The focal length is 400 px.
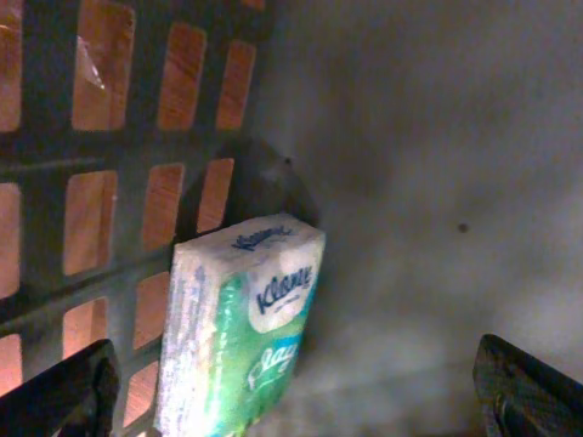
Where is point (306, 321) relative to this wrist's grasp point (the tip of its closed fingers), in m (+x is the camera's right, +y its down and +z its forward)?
(0.005, 0.009, 0.068)

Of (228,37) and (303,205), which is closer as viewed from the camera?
(228,37)

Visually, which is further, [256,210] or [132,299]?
[256,210]

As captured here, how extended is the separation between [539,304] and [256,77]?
0.119 meters

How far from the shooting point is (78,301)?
0.331 ft

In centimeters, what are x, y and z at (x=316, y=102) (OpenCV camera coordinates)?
(0.9, -4.1, 13.9)

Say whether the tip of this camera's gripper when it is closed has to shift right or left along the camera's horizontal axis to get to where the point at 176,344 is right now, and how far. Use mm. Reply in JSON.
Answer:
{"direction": "left", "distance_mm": 37}

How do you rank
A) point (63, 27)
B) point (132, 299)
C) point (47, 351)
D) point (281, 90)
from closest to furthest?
point (63, 27) → point (47, 351) → point (132, 299) → point (281, 90)

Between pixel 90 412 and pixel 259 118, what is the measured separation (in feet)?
0.331

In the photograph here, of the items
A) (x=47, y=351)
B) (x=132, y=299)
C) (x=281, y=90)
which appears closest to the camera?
(x=47, y=351)

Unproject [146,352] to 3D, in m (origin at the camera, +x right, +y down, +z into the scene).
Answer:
(-0.048, 0.045, 0.132)

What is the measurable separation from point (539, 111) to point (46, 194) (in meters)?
0.130

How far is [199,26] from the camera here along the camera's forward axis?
0.341ft

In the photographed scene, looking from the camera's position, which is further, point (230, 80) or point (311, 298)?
point (311, 298)

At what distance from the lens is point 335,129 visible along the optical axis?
0.456ft

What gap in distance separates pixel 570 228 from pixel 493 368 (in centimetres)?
6.0

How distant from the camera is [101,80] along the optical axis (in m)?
0.085

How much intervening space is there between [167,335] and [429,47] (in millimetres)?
122

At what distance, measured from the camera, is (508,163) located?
0.119 m

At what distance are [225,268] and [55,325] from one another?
4.4cm

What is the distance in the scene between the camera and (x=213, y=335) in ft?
0.378

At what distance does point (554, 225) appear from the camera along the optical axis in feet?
0.385

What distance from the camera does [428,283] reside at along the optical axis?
13.8 centimetres

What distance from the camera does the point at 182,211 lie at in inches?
4.89

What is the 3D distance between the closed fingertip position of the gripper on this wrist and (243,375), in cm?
3.9

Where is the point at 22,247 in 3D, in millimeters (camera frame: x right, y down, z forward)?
(-57, 6, 84)

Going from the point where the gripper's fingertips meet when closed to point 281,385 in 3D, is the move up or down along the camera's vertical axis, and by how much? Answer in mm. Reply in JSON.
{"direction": "down", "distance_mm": 31}
